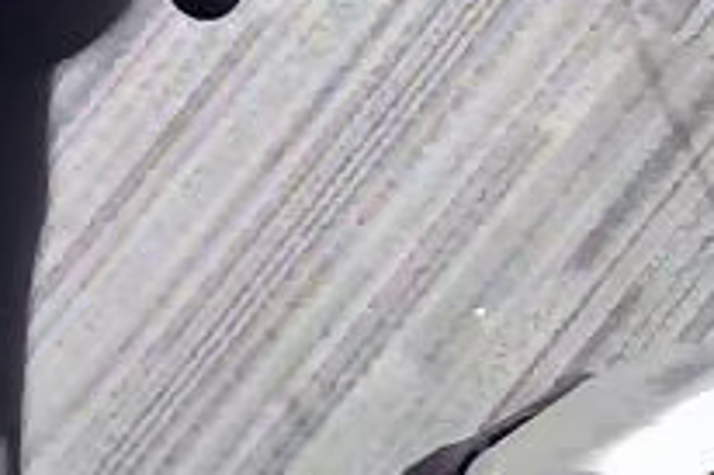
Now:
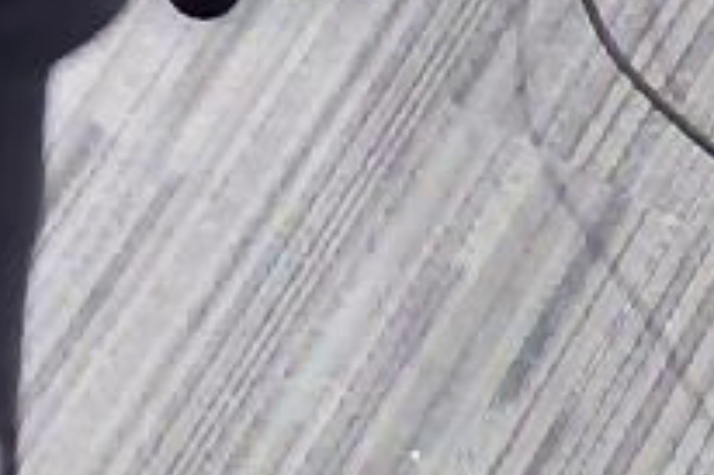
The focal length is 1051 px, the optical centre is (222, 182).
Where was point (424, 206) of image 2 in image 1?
[518, 67]
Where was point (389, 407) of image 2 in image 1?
[460, 263]
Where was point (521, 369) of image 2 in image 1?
[598, 239]
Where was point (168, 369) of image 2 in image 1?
[240, 206]
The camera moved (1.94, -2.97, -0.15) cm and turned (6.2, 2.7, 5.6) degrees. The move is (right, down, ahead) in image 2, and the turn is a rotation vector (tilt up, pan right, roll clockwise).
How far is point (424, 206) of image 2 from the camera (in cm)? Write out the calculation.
Same point in image 1: (518, 67)
Lens distortion: small
Corrected for the turn = (518, 67) rotated by (-6.2, -2.7, -5.6) degrees = (456, 156)
Parallax in y = 156 - 206 = -50 px
Pixels from centre = 156 - 182 = -26 px
Depth = (focal length · move down - pixels from centre · move ahead) / parallax = (1051 · (-2.97) - (-26) · (-0.15)) / (-50) = (-3121.47 - 3.9) / (-50) = -3125.37 / (-50) = 62.5 cm
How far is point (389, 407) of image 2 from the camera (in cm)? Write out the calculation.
Same point in image 1: (460, 263)
Lens distortion: small
Corrected for the turn = (460, 263) rotated by (-6.2, -2.7, -5.6) degrees = (424, 356)
Parallax in y = 356 - 407 = -51 px
Pixels from centre = 356 - 182 = 174 px
Depth = (focal length · move down - pixels from centre · move ahead) / parallax = (1051 · (-2.97) - 174 · (-0.15)) / (-51) = (-3121.47 - (-26.1)) / (-51) = -3095.37 / (-51) = 60.7 cm
